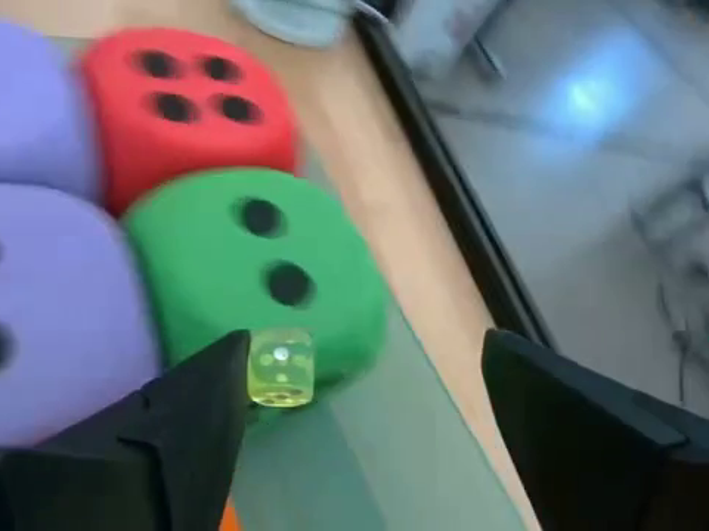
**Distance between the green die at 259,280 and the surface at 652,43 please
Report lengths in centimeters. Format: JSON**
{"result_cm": 480.4}

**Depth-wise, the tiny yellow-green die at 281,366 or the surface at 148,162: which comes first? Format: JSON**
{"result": "tiny yellow-green die at 281,366"}

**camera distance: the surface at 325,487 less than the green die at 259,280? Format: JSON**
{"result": false}

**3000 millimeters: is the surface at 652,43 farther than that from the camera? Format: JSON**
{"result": true}

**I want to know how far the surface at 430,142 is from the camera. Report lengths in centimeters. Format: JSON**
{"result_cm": 37.1}

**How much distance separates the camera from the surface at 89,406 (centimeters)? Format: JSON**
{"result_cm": 10.8}

